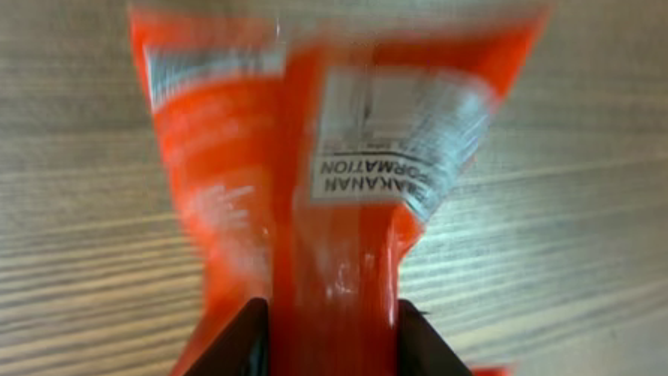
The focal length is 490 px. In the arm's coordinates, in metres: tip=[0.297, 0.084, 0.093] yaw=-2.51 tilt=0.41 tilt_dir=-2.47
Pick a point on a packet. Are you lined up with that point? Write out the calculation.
Packet: pixel (319, 198)
Where the gripper would land: (328, 320)
Error right in the picture: about 0.001 m
Error up in the picture: about 0.024 m
Picture right, in the arm's axes = (cos(yaw), sin(yaw)) = (cos(-2.51), sin(-2.51)) = (-0.807, -0.590)
Picture up, in the arm's axes = (-sin(yaw), cos(yaw)) = (0.590, -0.807)
Move = error right * picture right + error up * picture up = 0.001 * (-0.807, -0.590) + 0.024 * (0.590, -0.807) = (0.013, -0.020) m
Goal = tip + move = (0.297, 0.084) + (0.013, -0.020) = (0.310, 0.064) m
Length of the move = sqrt(0.013^2 + (-0.020)^2) = 0.024 m
Lined up (within 0.02 m)? 0.024 >= 0.02, so no
